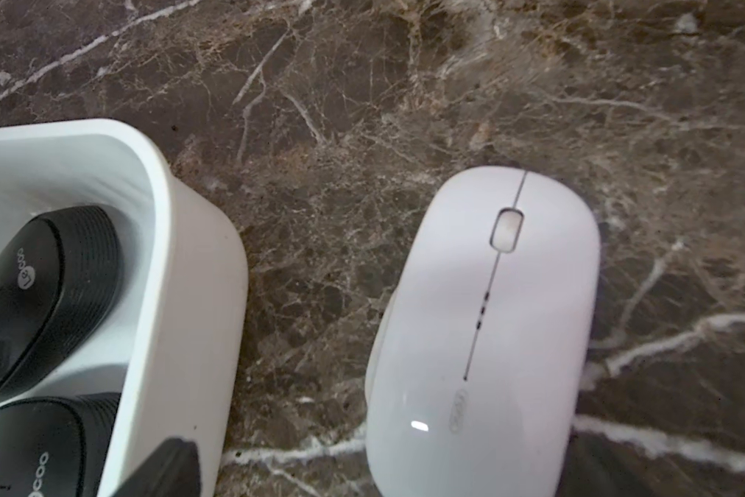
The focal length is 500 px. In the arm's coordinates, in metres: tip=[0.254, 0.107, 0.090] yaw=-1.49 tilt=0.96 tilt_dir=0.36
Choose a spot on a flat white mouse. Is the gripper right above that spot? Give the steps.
Flat white mouse: at (483, 354)
Going straight down, the gripper lands at: (441, 458)
Gap right in the image ≈ 0.014 m
Gap up in the image ≈ 0.025 m
Image right, in the arm's axes = (cos(yaw), sin(yaw)) = (cos(-1.49), sin(-1.49)) = (0.081, -0.997)
Image up, in the arm's axes = (-sin(yaw), cos(yaw)) = (0.997, 0.081)
Move = gap right × image right + gap up × image up = 0.014 × (0.081, -0.997) + 0.025 × (0.997, 0.081) = (0.026, -0.012) m
Target = tip + move = (0.254, 0.107) + (0.026, -0.012) = (0.280, 0.095) m
Length of the move = √(0.026² + (-0.012)²) = 0.029 m
Lined up (within 0.02 m)? 0.029 ≥ 0.02, so no
